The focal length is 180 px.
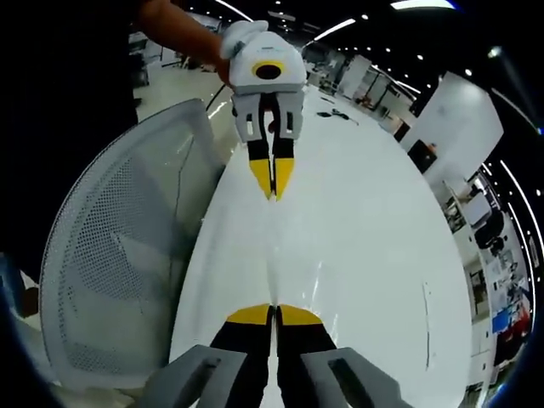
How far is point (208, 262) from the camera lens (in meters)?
0.249

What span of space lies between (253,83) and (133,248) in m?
0.232

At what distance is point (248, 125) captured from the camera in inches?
6.95

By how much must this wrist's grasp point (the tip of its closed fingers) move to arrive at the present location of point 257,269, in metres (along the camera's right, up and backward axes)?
(-0.035, -0.022, -0.139)

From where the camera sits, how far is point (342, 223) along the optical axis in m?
0.380

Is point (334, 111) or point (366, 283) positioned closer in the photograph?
point (366, 283)

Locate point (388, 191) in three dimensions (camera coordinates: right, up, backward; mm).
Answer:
(417, 100, -554)

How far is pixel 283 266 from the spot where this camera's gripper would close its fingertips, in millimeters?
156

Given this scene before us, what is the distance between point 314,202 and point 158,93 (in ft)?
11.555

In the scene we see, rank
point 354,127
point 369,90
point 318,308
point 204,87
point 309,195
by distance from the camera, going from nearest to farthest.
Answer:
point 318,308 → point 309,195 → point 354,127 → point 204,87 → point 369,90

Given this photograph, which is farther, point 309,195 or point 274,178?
point 309,195

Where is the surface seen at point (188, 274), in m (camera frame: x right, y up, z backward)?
(-0.122, -0.080, -0.229)

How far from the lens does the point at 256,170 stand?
0.608 feet

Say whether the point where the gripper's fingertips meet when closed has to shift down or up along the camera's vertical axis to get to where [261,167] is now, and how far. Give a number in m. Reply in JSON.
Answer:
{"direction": "up", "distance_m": 0.110}

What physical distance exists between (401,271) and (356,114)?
1.382 m

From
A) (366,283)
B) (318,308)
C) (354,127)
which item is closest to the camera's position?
(318,308)

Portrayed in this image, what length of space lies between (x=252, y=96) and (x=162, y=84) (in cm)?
410.0

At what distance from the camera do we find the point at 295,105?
170 mm

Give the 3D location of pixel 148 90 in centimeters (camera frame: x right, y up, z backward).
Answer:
(-238.9, 246.0, -211.1)

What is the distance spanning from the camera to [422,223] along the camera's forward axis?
0.540 metres

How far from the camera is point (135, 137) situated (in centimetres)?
16.8

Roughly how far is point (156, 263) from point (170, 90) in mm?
3592

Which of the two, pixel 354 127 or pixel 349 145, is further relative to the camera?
pixel 354 127

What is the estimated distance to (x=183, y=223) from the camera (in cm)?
27.4

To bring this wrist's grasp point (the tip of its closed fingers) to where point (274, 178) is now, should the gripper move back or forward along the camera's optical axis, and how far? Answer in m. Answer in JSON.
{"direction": "forward", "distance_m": 0.063}

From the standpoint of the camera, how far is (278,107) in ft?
0.570
